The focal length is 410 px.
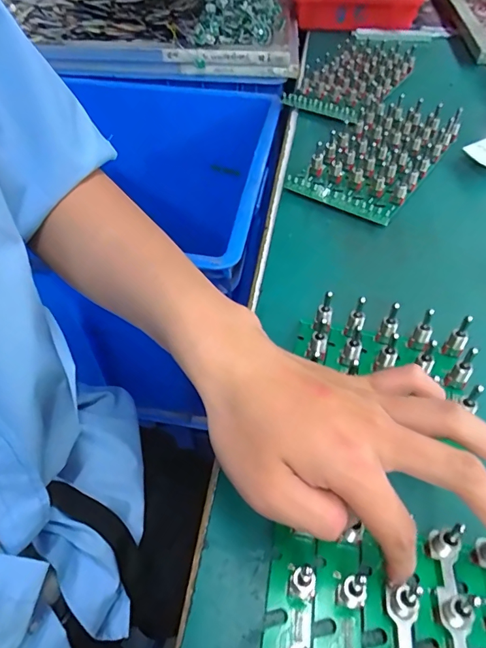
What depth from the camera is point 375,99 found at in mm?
576

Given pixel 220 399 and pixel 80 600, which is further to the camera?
pixel 80 600

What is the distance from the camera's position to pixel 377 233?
0.432m

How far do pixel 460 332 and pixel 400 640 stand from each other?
20.2 centimetres

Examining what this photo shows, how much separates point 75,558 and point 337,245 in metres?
0.380

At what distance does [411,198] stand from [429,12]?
0.761 m

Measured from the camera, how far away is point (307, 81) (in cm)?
64.9

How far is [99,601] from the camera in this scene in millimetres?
336

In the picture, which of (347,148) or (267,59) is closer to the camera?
(347,148)

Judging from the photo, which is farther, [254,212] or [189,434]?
[189,434]

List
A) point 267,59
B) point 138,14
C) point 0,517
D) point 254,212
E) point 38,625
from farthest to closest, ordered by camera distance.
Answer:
point 138,14
point 267,59
point 254,212
point 38,625
point 0,517

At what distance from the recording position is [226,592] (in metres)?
0.232

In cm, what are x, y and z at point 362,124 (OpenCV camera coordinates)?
(15.2, -25.5, 52.7)

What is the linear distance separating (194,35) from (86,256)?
1.994 ft

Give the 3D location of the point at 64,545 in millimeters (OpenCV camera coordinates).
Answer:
(-143, 177, 331)

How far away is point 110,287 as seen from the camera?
26.6 centimetres

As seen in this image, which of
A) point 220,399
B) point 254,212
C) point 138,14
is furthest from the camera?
point 138,14

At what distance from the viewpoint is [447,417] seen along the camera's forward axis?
20.1 cm

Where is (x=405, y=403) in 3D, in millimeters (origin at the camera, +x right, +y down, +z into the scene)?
(84, 41, 213)

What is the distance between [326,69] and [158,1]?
0.367 metres

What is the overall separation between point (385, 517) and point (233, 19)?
78.6cm

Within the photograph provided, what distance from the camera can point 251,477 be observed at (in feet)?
0.634

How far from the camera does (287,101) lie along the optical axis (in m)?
0.635
